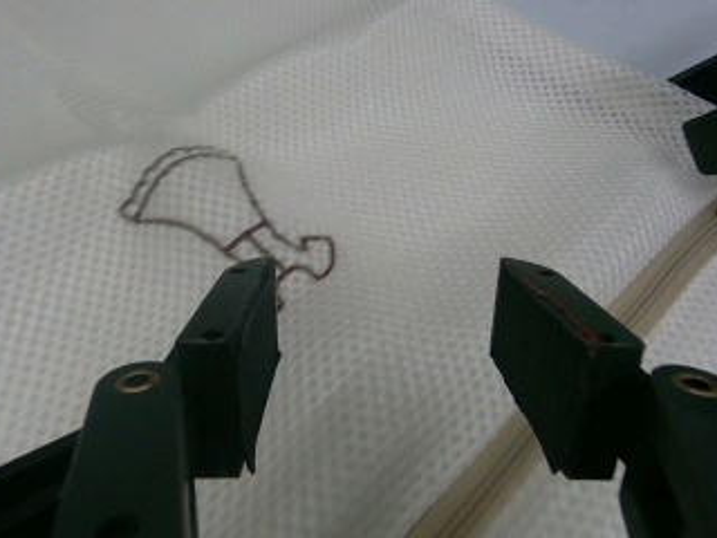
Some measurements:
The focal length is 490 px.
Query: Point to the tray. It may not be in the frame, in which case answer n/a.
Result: n/a
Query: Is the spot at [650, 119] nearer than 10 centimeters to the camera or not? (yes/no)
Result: no
